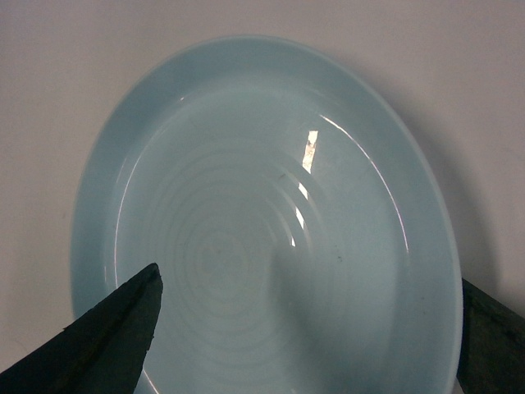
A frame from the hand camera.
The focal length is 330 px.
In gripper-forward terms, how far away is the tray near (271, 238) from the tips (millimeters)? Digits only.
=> 24
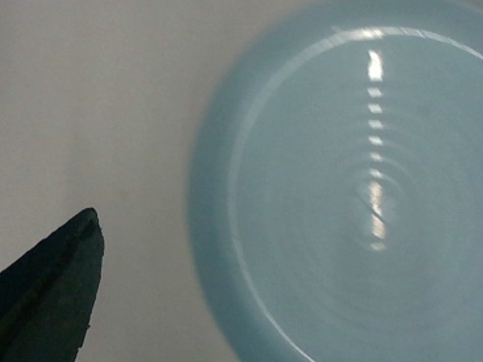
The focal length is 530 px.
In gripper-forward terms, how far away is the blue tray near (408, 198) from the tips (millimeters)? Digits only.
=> 99
